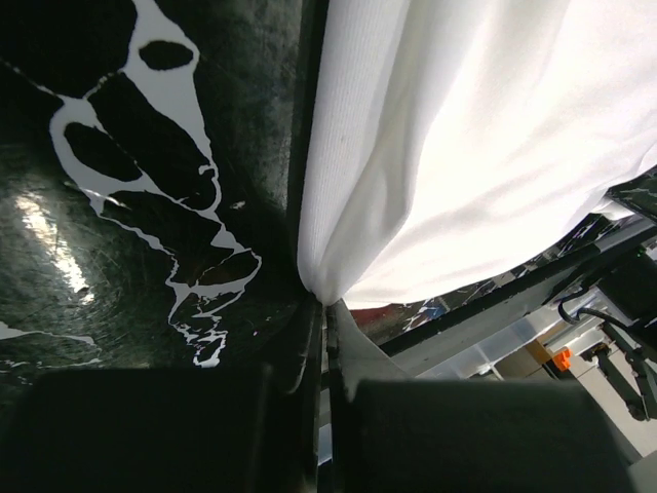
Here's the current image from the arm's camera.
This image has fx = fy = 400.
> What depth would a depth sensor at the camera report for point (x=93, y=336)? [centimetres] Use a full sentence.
Point (x=93, y=336) appears at a camera distance of 10.2 cm.
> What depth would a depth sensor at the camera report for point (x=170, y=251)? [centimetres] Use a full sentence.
Point (x=170, y=251) appears at a camera distance of 9.2 cm.
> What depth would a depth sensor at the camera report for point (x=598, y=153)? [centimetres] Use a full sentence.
Point (x=598, y=153) appears at a camera distance of 16.3 cm.
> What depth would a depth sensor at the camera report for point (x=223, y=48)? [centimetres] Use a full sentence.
Point (x=223, y=48) appears at a camera distance of 6.2 cm.
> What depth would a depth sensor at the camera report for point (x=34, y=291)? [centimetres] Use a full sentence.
Point (x=34, y=291) appears at a camera distance of 8.1 cm.
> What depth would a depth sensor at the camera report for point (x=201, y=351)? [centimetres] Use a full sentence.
Point (x=201, y=351) appears at a camera distance of 14.0 cm.
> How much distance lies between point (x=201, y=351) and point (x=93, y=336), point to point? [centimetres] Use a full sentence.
A straight line from point (x=201, y=351) to point (x=93, y=336) would be 4.3 cm long.
